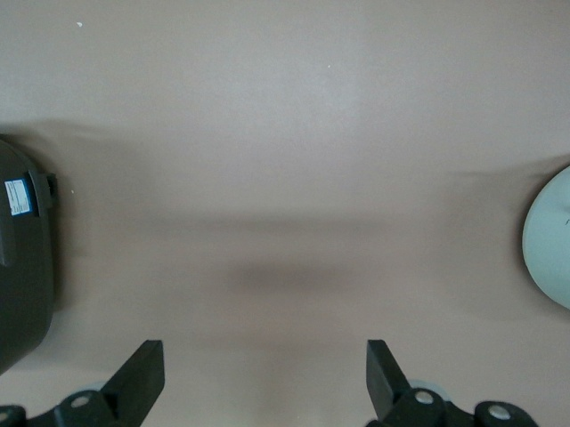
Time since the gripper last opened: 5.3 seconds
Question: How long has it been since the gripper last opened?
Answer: 5.3 seconds

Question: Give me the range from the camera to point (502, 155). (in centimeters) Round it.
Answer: 52 cm

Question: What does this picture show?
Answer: A robot gripper's two black fingers reach over a plain pale surface, with part of a dark rounded object at the left edge and part of a pale blue-green rounded object at the right edge.

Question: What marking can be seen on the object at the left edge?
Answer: It has a small white label with printing and a blue edge.

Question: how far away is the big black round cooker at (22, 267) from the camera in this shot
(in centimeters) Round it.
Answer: 46 cm

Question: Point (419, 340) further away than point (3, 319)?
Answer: Yes

